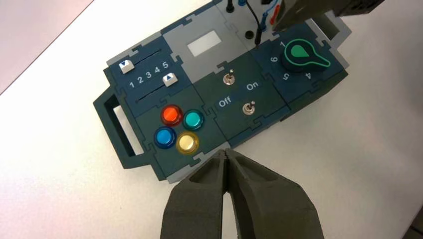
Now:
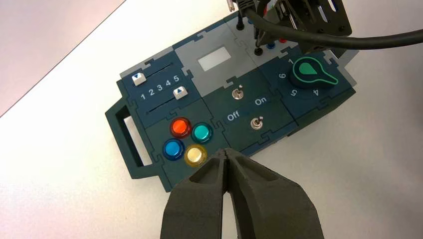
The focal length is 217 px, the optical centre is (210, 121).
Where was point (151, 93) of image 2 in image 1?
[140, 81]
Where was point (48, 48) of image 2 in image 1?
[29, 36]
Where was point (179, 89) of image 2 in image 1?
[168, 76]
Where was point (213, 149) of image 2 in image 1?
[205, 137]
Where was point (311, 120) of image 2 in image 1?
[303, 104]
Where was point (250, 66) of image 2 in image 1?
[240, 51]
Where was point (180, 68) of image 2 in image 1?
[169, 54]
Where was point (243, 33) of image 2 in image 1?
[233, 15]
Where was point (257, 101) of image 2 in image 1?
[249, 86]
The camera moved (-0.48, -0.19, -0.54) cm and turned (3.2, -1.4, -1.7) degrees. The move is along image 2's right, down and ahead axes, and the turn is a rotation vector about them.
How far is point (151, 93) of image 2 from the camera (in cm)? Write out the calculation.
In image 1: (140, 81)
Lens distortion: small
With the camera's turn undone = (140, 81) rotated by (-3.2, 1.4, 1.7) degrees = (147, 92)
Parallax in x = 147 - 151 = -4 px, too small to triangulate
Depth ≈ 34.2 cm
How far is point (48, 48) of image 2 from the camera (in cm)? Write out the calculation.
In image 1: (29, 36)
Lens distortion: small
With the camera's turn undone = (29, 36) rotated by (-3.2, 1.4, 1.7) degrees = (44, 46)
Parallax in x = 44 - 48 = -4 px, too small to triangulate
Depth ≈ 44.6 cm
